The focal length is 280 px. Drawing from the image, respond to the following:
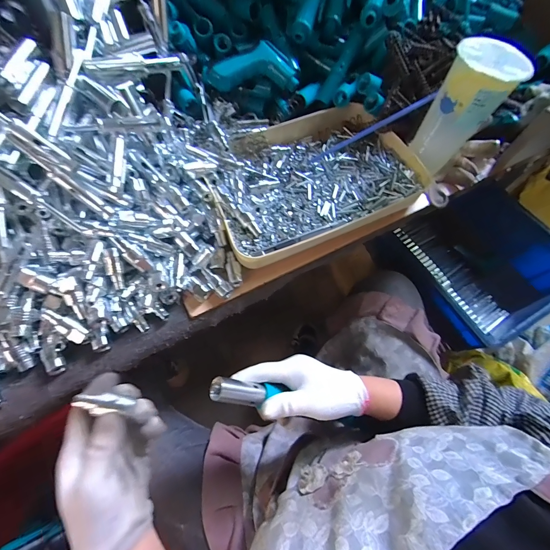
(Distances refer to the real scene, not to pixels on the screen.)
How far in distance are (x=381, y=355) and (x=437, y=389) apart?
0.170 metres

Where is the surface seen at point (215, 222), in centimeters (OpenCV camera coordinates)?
(-8.2, -7.2, 38.6)

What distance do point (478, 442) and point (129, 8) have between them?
0.678m

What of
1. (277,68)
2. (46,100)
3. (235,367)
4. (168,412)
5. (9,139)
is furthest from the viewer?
(235,367)

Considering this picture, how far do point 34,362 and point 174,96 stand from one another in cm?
43.8

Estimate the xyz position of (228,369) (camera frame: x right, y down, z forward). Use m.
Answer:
(-0.145, 0.298, 0.879)

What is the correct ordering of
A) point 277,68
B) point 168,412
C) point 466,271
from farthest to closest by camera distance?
point 466,271
point 168,412
point 277,68

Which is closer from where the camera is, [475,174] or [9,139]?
[9,139]

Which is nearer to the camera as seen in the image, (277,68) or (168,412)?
(277,68)

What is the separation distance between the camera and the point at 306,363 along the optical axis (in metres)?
0.345

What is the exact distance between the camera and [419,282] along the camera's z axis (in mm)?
654

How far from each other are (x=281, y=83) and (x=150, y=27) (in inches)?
8.11

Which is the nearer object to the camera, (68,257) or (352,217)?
(68,257)

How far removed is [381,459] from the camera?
0.843ft

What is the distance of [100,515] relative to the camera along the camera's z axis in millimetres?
241

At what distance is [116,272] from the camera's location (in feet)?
1.131

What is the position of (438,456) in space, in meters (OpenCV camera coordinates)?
(0.136, 0.151, 0.232)

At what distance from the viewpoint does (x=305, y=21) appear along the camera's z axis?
45.0 centimetres

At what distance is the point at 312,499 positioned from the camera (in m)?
0.253

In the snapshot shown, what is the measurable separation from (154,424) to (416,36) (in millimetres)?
687

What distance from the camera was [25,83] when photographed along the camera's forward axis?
33.7cm

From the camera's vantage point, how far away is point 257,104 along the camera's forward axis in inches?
19.35

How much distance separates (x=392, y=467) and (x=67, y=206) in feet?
1.451
